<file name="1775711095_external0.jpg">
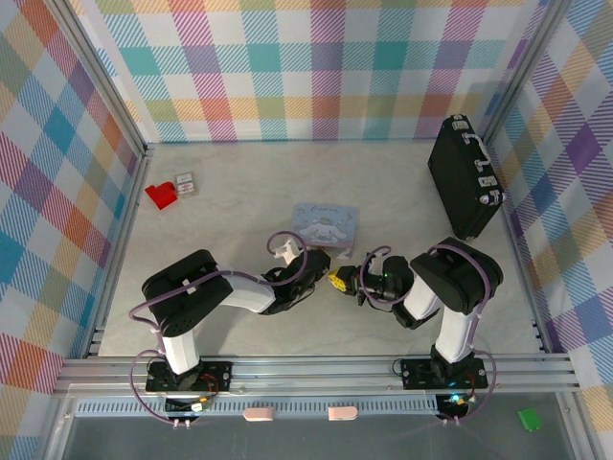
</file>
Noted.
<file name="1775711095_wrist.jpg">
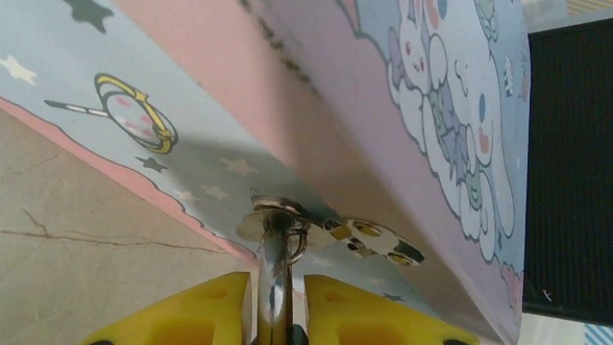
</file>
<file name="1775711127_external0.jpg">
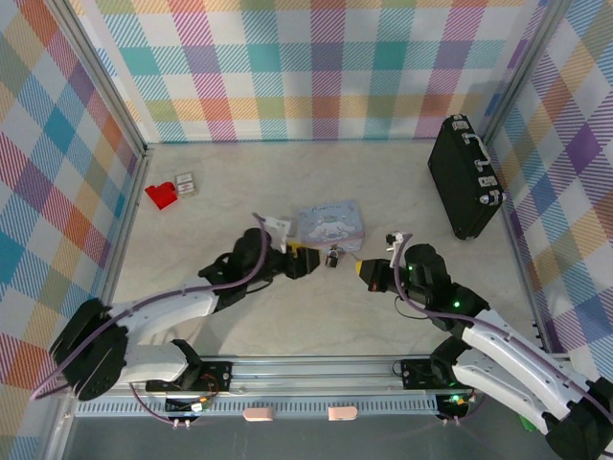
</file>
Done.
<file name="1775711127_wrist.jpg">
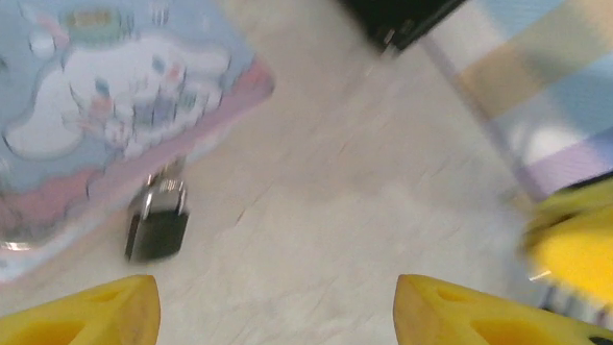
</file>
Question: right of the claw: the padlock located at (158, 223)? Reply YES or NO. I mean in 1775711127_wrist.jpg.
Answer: NO

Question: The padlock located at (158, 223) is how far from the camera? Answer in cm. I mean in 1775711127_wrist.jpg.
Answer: 22.1 centimetres

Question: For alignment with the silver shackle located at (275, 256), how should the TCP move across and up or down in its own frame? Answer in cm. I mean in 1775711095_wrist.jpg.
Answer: 0.0 centimetres left, then 1.9 centimetres up

